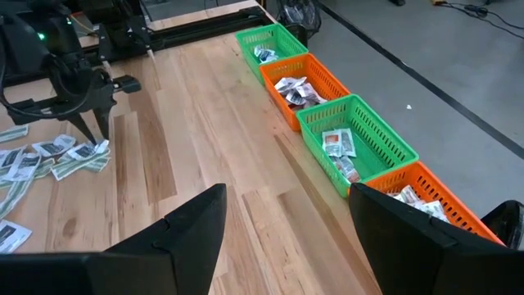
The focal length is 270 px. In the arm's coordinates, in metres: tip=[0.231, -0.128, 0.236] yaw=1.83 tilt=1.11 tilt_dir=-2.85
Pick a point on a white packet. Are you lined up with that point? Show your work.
White packet: at (332, 136)
Spot straight below the gripper: below the image
Offset right in the image ≈ 0.081 m
Offset up in the image ≈ 0.256 m
Image right, in the arm's axes = (cos(yaw), sin(yaw)) = (cos(1.83), sin(1.83)) = (-0.256, 0.967)
Image up, in the arm's axes = (-sin(yaw), cos(yaw)) = (-0.967, -0.256)
Move = offset right * image right + offset up * image up = 0.081 * (-0.256, 0.967) + 0.256 * (-0.967, -0.256) = (-0.268, 0.013) m
Goal = tip + move = (0.231, -0.128) + (-0.268, 0.013) = (-0.037, -0.115) m
Distance to move = sqrt((-0.268)^2 + 0.013^2) = 0.268 m
Lined up (within 0.02 m)? 0.268 >= 0.02, so no
